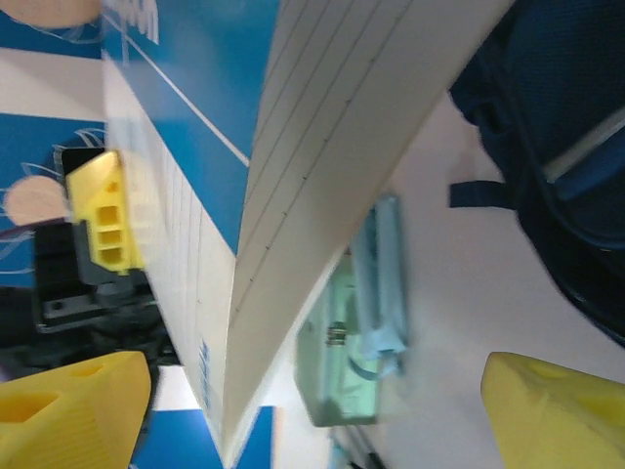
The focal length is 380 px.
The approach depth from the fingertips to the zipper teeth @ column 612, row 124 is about 9.9 cm.
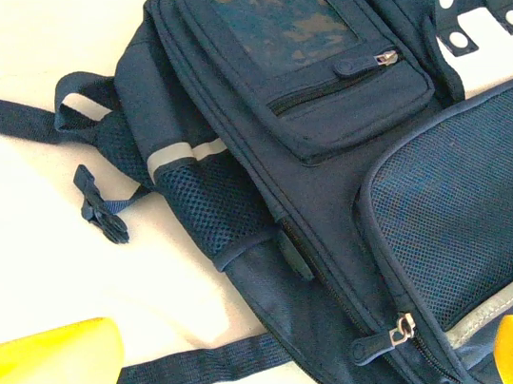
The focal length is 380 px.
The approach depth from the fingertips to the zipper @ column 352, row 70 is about 19.0 cm.
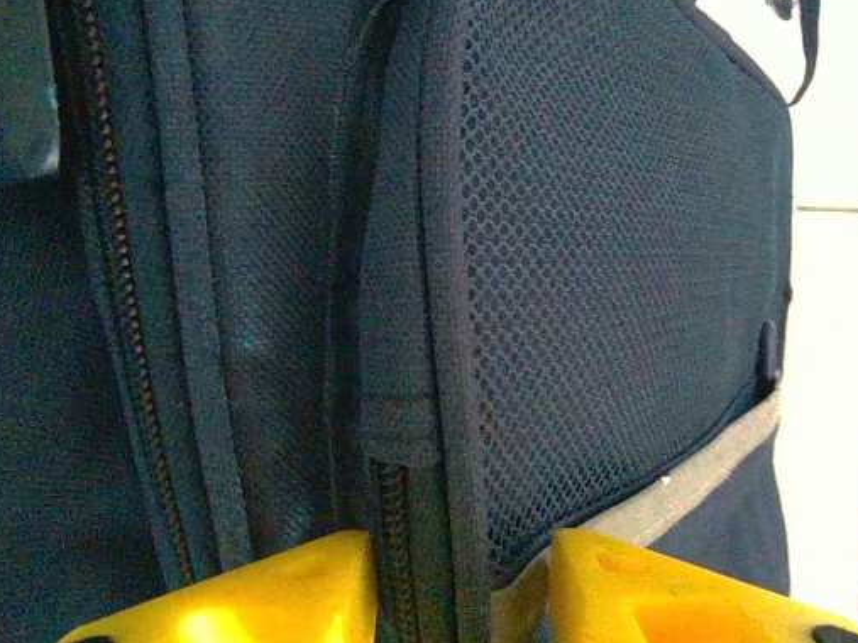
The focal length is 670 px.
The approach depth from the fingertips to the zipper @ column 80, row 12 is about 2.2 cm.
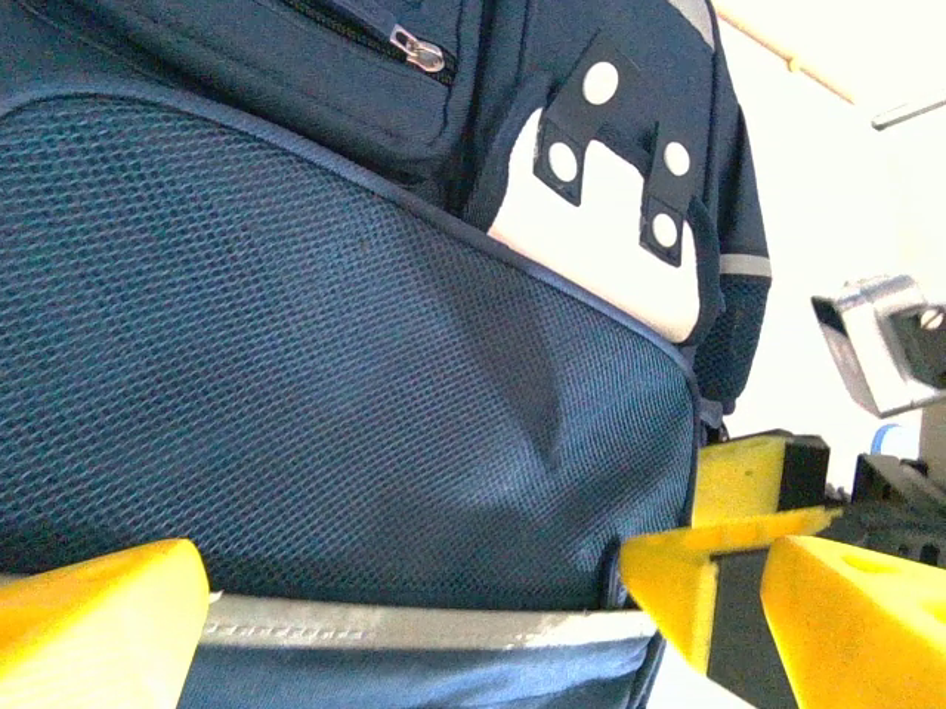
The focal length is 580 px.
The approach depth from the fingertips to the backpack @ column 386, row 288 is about 6.5 cm.
